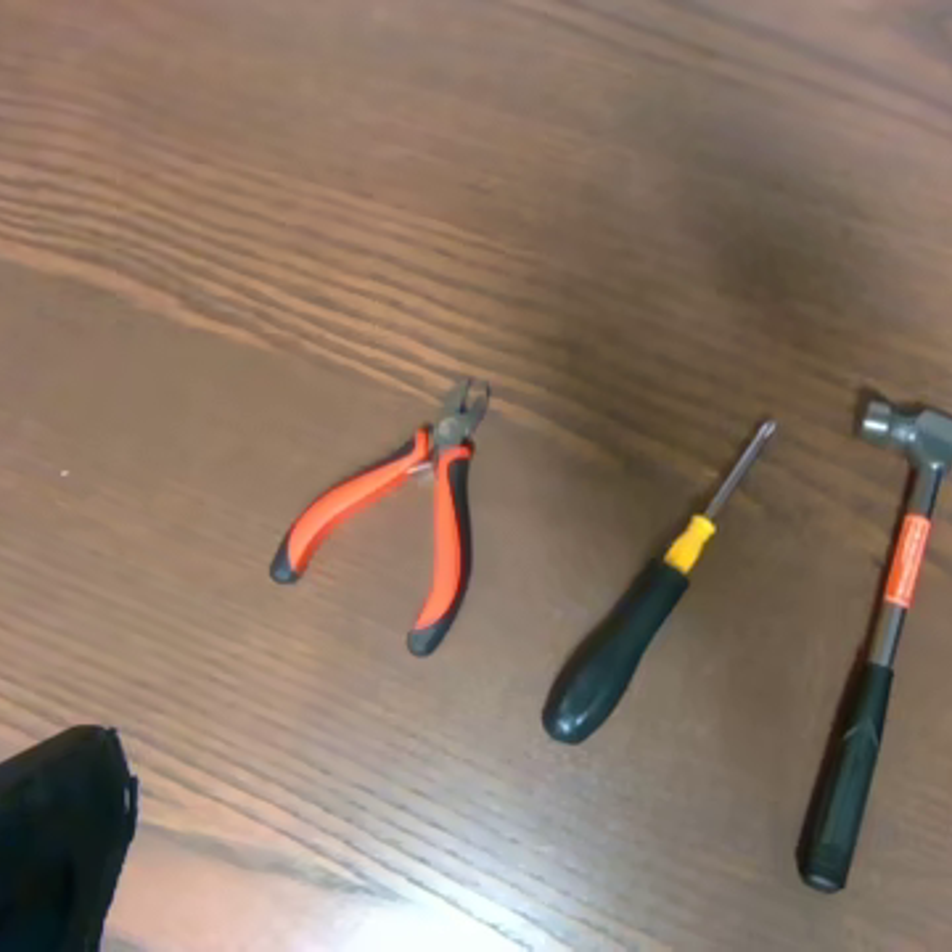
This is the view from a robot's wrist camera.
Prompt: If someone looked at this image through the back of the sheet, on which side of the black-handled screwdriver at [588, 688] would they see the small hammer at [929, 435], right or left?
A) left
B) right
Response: A) left

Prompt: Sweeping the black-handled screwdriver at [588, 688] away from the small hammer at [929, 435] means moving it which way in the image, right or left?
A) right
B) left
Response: B) left

